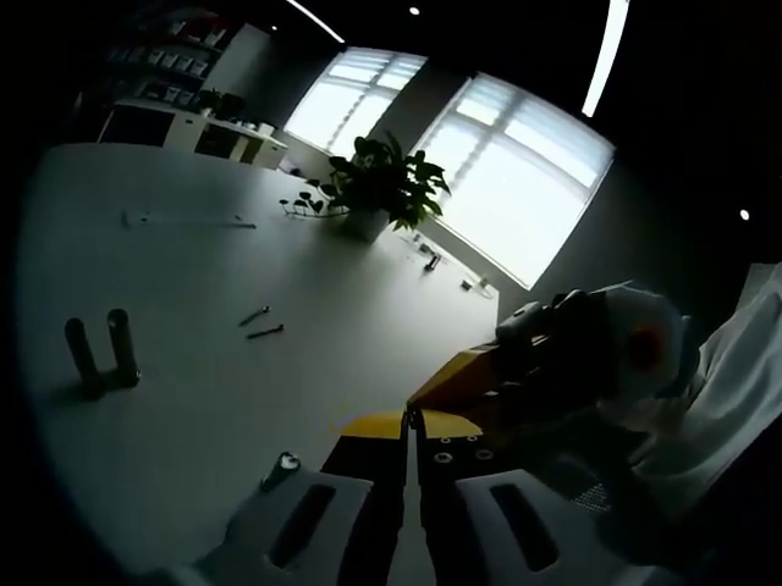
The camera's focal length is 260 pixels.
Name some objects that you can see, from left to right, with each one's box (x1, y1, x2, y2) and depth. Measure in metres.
white cabinet: [253, 137, 287, 168]; 2.466 m
green potted plant: [280, 133, 451, 243]; 0.744 m

